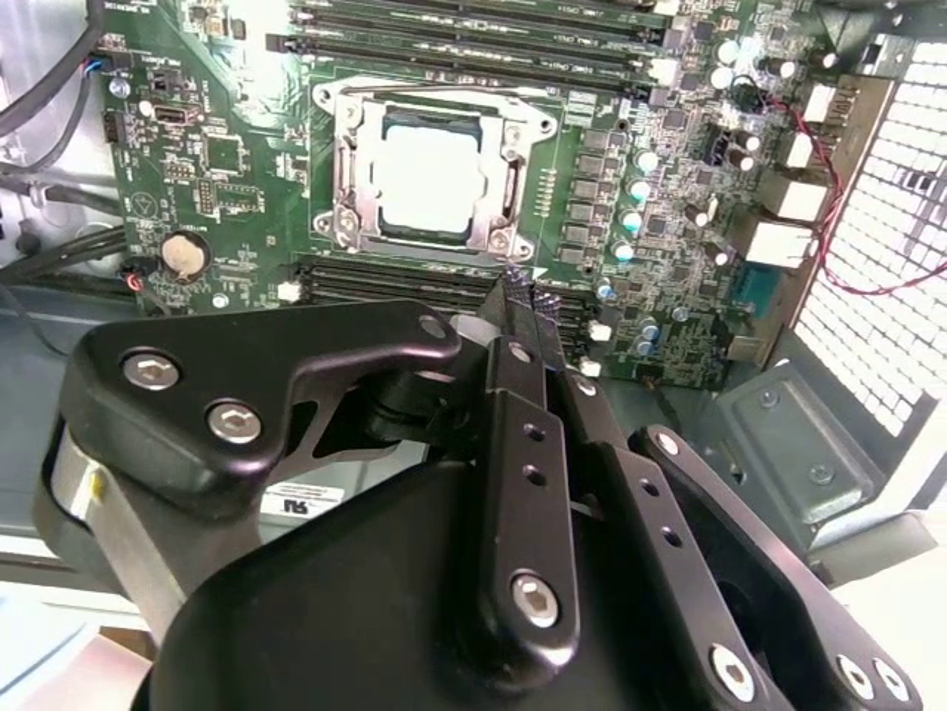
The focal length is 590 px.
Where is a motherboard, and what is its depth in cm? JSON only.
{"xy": [314, 151], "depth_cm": 25.7}
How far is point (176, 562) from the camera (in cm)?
6.4
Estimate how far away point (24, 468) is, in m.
0.20
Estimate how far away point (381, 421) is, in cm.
10.7
